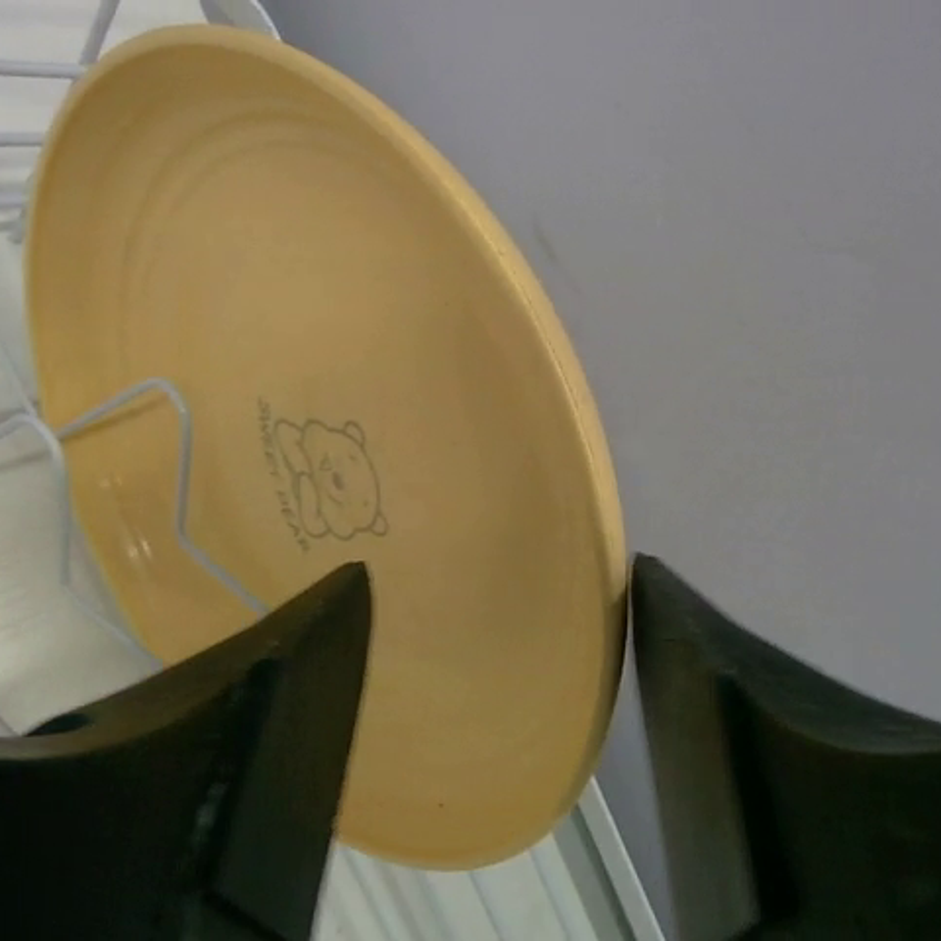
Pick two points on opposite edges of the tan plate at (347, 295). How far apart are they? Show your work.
Actual size ≈ 18.1 cm
Edge pixels: (127, 41), (530, 846)
Apparent size = √((530 - 127)² + (846 - 41)²) = 900 px
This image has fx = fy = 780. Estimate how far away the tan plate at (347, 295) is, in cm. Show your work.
Distance = focal length · actual size / apparent size = 780 · 18.1 / 900 = 15.7 cm
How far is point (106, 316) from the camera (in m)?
0.21
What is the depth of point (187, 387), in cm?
20.8
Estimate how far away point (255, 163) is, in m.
0.16
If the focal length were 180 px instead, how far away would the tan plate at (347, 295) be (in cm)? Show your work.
Distance = focal length · actual size / apparent size = 180 · 18.1 / 900 = 3.6 cm
